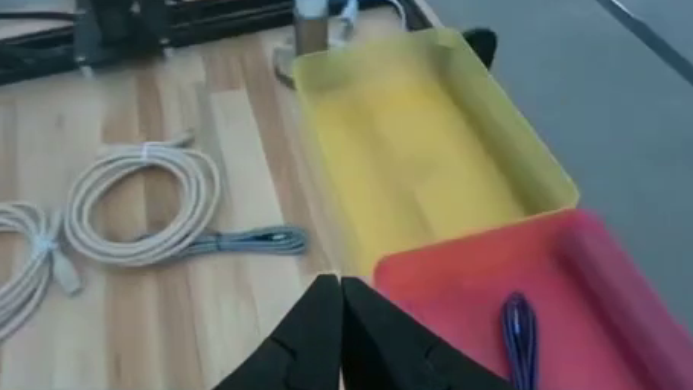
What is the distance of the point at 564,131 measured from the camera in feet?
5.77

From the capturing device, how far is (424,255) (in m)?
0.39

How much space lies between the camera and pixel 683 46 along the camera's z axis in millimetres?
2046

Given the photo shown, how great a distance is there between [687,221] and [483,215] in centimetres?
135.8

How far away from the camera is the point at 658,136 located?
175.0 cm

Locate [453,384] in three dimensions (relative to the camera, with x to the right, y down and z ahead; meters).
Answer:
(0.013, 0.024, 0.063)

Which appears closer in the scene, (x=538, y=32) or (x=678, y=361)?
(x=678, y=361)

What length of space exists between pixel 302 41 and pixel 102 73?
10.24 inches

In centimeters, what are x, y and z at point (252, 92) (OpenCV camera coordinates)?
(-11.3, -12.2, 58.8)

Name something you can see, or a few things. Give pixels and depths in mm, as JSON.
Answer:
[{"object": "dark purple strip", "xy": [518, 337], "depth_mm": 399}]

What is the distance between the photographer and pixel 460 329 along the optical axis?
1.360ft

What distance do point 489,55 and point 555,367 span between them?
0.36 meters

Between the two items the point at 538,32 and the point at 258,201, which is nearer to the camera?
the point at 258,201

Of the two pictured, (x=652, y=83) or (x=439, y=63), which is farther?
(x=652, y=83)

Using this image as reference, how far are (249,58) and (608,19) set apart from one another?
2.00 meters

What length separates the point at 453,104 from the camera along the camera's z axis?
0.57 metres

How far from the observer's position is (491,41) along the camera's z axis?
60.4 cm

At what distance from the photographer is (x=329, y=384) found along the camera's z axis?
0.204 feet
